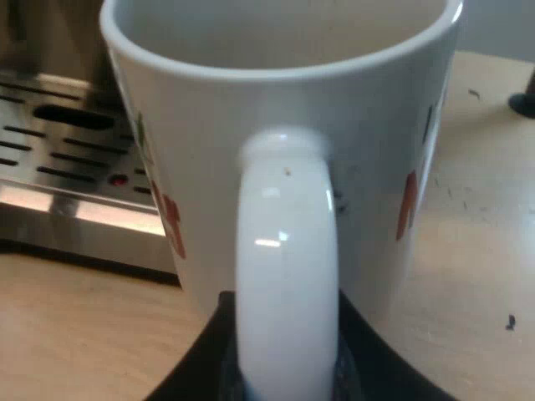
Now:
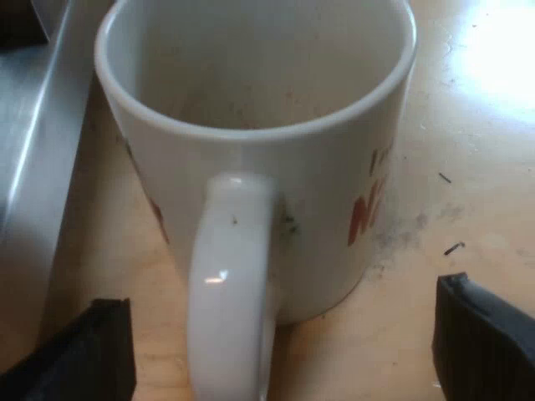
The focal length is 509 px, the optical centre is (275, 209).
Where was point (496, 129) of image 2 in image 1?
out of view
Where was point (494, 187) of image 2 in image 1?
out of view
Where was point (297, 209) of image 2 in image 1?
moved
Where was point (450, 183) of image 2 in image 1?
out of view
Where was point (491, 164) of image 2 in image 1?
out of view
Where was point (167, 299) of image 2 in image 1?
[421, 306]
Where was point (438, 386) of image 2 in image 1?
out of view
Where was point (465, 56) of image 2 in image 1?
out of view
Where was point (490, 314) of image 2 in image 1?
on the gripper
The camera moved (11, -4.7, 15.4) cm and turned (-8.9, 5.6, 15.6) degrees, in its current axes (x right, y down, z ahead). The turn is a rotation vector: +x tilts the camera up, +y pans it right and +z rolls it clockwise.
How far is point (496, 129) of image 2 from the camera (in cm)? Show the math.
In image 1: out of view, so can't triangulate
Estimated depth ~ 24.6 cm
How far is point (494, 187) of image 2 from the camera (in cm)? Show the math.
In image 1: out of view, so can't triangulate
Estimated depth ~ 22.4 cm
